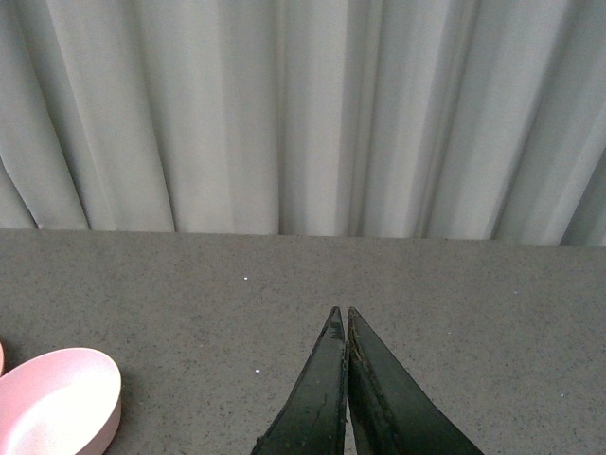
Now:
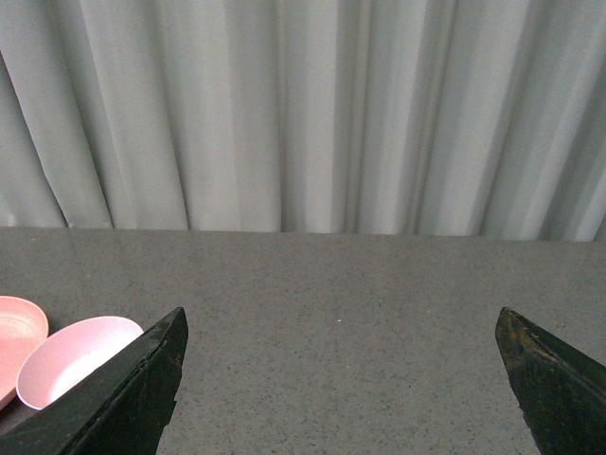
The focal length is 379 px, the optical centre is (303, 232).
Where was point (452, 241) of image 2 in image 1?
[468, 245]
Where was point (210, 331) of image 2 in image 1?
[199, 359]
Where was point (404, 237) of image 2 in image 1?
[416, 241]
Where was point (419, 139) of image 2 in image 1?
[436, 132]
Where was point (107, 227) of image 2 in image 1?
[82, 228]
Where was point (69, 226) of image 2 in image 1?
[39, 227]
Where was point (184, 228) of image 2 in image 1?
[169, 230]
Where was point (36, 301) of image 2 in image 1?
out of view
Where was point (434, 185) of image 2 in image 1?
[449, 183]
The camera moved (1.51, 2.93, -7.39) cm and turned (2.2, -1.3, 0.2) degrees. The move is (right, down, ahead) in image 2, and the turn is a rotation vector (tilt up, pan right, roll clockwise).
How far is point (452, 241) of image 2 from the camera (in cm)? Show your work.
Match in image 1: (468, 245)
Lens distortion: small
With the camera's turn undone = (468, 245) rotated by (-2.2, 1.3, -0.2) degrees = (479, 259)
Parallax in x = 479 - 452 = 27 px
Pixels from centre = 479 - 303 = 176 px
Depth = (focal length * move right - pixels from centre * move ahead) / parallax = (379 * 1.51 - 176 * (-7.39)) / 27 = (572.29 - (-1300.64)) / 27 = 1872.93 / 27 = 69.4 cm
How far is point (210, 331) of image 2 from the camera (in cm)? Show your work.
Match in image 1: (199, 359)
Lens distortion: small
With the camera's turn undone = (199, 359) rotated by (-2.2, 1.3, -0.2) degrees = (207, 375)
Parallax in y = 375 - 331 = 44 px
Pixels from centre = 375 - 232 = 143 px
Depth = (focal length * move down - pixels from centre * move ahead) / parallax = (379 * 2.93 - 143 * (-7.39)) / 44 = (1110.47 - (-1056.77)) / 44 = 2167.24 / 44 = 49.3 cm
